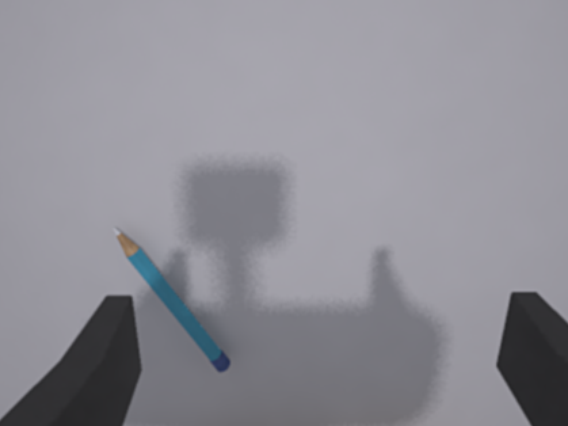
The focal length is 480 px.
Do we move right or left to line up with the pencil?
left
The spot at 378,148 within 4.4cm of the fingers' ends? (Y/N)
N
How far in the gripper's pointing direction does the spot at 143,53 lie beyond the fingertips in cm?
10.0
